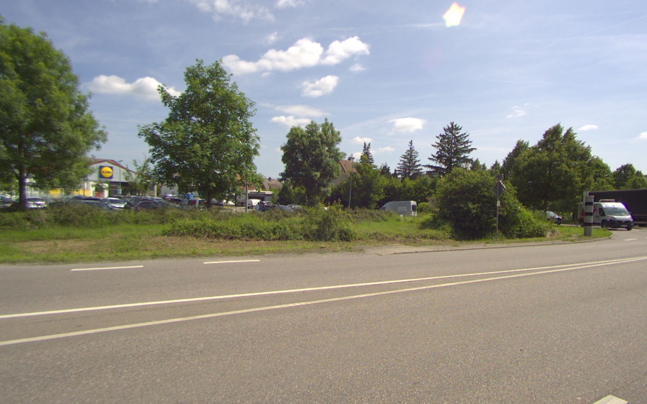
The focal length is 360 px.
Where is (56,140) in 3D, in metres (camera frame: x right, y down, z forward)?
(-10.16, -2.26, 13.87)

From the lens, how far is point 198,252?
440 inches

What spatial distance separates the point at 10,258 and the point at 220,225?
744cm

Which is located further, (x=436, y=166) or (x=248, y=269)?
(x=436, y=166)

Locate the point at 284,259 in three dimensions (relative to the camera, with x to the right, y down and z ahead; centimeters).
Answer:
(-112, 157, 1033)

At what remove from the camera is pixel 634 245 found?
15746 mm

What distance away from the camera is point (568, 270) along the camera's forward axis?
9230 mm

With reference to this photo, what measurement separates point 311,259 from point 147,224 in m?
9.73

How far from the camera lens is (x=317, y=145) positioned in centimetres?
3056

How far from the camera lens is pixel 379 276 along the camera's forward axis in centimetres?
799

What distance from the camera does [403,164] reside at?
7716 cm

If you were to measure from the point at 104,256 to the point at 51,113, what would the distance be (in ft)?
22.5

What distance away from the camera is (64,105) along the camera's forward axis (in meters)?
13.8

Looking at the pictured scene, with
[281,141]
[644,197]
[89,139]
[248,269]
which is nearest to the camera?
[248,269]

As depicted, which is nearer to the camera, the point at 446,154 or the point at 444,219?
the point at 444,219

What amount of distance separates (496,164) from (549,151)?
16.3 meters

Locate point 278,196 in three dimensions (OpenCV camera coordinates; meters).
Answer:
(-8.50, -0.99, 68.75)

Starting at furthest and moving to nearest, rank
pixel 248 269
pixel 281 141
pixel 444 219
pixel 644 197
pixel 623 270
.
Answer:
pixel 644 197 → pixel 281 141 → pixel 444 219 → pixel 623 270 → pixel 248 269

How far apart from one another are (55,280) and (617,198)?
50.7 m

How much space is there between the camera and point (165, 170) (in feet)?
65.8

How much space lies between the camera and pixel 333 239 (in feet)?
56.9

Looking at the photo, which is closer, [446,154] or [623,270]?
[623,270]

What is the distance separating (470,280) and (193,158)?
641 inches
